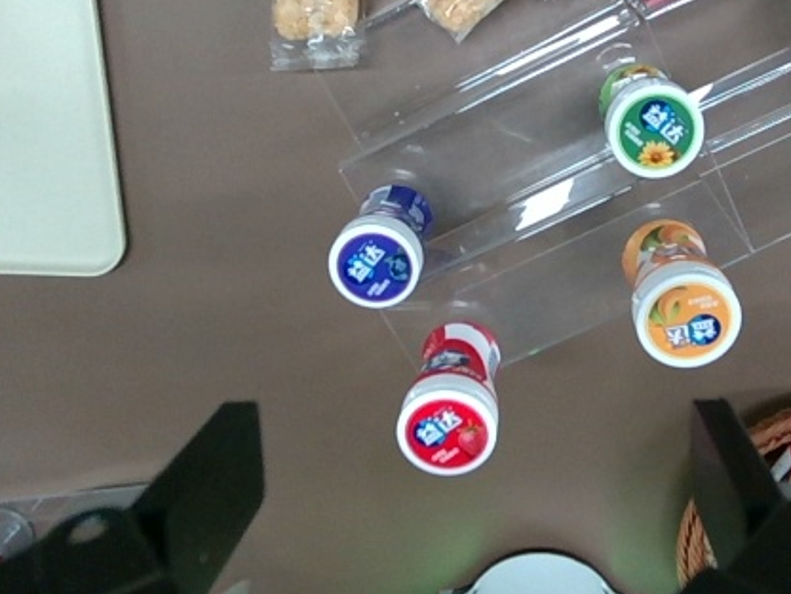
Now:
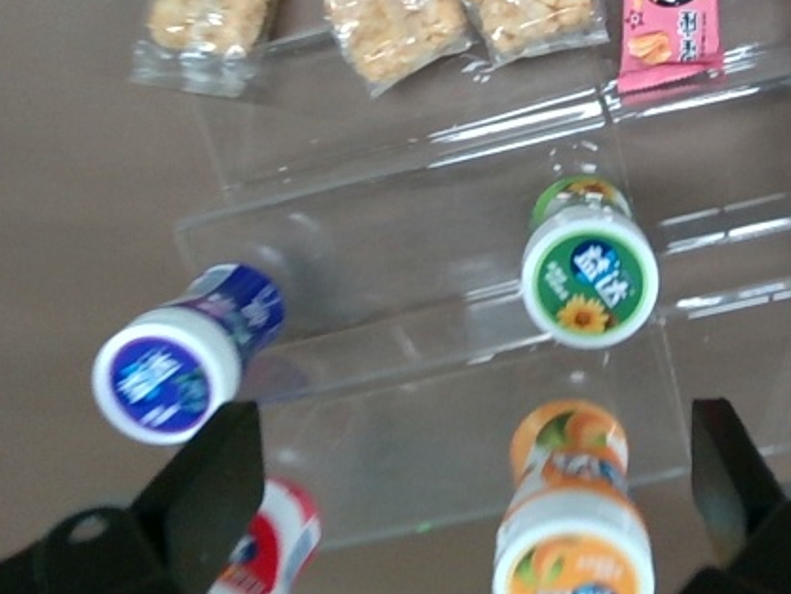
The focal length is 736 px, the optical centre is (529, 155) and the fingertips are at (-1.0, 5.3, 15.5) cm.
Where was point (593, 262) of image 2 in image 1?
[656, 116]
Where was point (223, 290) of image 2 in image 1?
[391, 201]
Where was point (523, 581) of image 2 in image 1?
[656, 322]
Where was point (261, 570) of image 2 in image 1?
[475, 368]
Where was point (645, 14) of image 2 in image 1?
out of view
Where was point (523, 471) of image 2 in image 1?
[637, 268]
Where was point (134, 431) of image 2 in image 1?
[364, 302]
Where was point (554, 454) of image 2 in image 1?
[655, 250]
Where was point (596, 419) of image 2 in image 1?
[678, 228]
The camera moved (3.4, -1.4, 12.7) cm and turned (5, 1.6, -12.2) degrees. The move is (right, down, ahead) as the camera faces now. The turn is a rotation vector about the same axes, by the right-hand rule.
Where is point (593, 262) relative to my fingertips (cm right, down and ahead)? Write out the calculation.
Match in image 1: (656, 116)
Lens distortion: small
With the camera's turn undone = (656, 116) rotated by (-5, -1.6, 12.2) degrees = (634, 205)
Disparity in y = 205 - 262 = -57 px
Pixels from centre = 205 - 155 = 50 px
Depth = (focal length * move down - pixels from centre * move ahead) / disparity = (736 * (-1.4) - 50 * 12.7) / (-57) = (-1030.4 - 635) / (-57) = -1665.4 / (-57) = 29.2 cm
Right of the camera = (x - centre x) * depth / focal length = (593 - 529) * 29.2 / 736 = 2.5 cm
Down from the camera = (y - centre y) * depth / focal length = (262 - 155) * 29.2 / 736 = 4.2 cm
From the fingertips = (right, down, depth) - fingertips = (2.5, 4.2, 29.2) - (-1.0, 5.3, 15.5) = (3.5, -1.1, 13.7) cm
Between the fingers? no
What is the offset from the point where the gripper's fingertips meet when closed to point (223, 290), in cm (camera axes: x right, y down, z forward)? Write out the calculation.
Match in image 1: (391, 201)
Lens distortion: small
With the camera's turn undone = (391, 201) rotated by (-5, -1.6, 12.2) degrees = (355, 233)
Disparity in x = 355 - 223 = 132 px
Pixels from centre = 355 - 529 = -174 px
Depth = (focal length * move right - pixels from centre * move ahead) / disparity = (736 * 3.4 - (-174) * 12.7) / 132 = (2502.4 - (-2209.8)) / 132 = 4712.2 / 132 = 35.7 cm
Right of the camera: about -15.0 cm
Down from the camera: about 6.6 cm
From the fingertips = (right, down, depth) - fingertips = (-15.0, 6.6, 35.7) - (-1.0, 5.3, 15.5) = (-14.0, 1.3, 20.2) cm
Between the fingers? no
